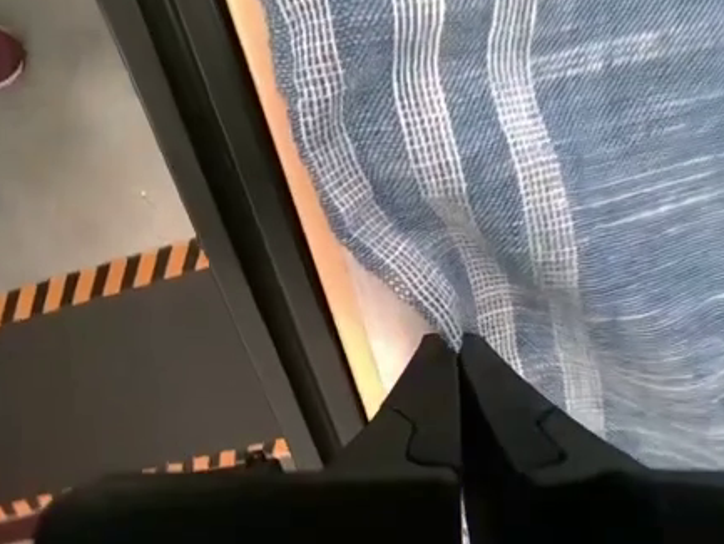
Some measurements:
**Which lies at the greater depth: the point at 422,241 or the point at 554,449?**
point at 422,241

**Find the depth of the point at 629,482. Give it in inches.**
1.5

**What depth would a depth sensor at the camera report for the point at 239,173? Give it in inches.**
4.6

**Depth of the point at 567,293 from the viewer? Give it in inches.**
4.7

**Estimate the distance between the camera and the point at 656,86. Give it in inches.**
4.3

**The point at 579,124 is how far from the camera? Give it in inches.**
4.3

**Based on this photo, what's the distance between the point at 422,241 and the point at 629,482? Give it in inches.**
3.0

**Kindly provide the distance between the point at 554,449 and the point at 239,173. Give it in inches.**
3.3

